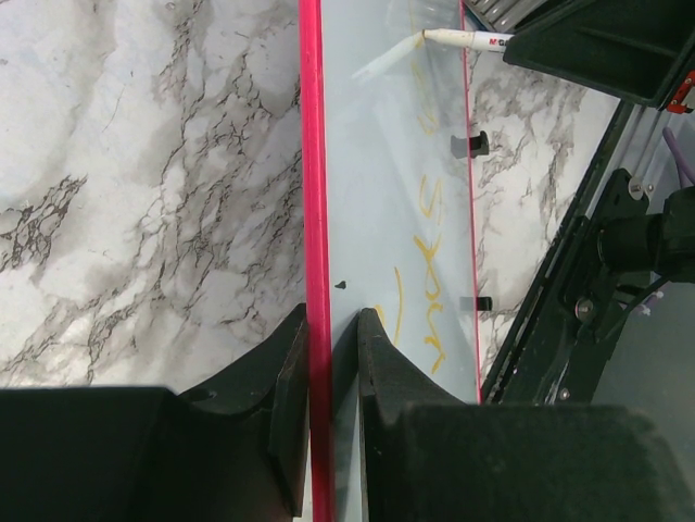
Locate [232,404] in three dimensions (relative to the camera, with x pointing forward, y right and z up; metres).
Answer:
(0.067, -0.019, -0.022)

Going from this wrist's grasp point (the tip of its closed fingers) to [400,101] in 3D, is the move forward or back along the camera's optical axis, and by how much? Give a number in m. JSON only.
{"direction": "forward", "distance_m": 0.058}

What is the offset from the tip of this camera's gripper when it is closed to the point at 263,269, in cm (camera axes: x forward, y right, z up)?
(18.1, -6.1, 1.6)

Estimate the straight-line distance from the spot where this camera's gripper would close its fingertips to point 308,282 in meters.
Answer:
0.030

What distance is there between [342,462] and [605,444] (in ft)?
0.339

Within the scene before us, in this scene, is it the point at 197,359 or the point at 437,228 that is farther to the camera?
the point at 197,359

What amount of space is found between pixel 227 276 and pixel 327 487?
226mm

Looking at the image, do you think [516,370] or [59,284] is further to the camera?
[516,370]

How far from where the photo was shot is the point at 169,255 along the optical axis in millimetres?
300

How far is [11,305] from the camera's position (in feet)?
0.851

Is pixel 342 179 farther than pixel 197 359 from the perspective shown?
No

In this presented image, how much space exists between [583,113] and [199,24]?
436 millimetres

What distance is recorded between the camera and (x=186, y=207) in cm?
30.6

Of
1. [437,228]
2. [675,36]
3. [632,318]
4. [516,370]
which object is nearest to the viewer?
[675,36]

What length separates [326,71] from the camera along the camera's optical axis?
0.131 meters

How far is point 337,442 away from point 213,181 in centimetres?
24.6

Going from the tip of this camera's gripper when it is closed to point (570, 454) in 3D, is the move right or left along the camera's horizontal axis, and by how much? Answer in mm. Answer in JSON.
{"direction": "right", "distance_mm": 23}

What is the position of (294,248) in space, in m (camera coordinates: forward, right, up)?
(0.342, -0.044, 0.014)

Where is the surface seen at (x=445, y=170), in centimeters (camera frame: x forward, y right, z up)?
(29.3, 6.6, 6.6)

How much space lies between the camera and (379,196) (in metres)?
0.175

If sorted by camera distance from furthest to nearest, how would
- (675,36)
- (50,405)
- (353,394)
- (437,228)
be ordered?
(437,228) > (675,36) > (353,394) > (50,405)

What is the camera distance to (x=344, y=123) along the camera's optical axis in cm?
14.5

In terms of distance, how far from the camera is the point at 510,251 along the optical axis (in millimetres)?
444

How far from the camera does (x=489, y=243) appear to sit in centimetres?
43.2

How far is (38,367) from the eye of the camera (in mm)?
264

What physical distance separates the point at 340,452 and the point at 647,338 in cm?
56.1

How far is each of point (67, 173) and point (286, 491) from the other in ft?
0.914
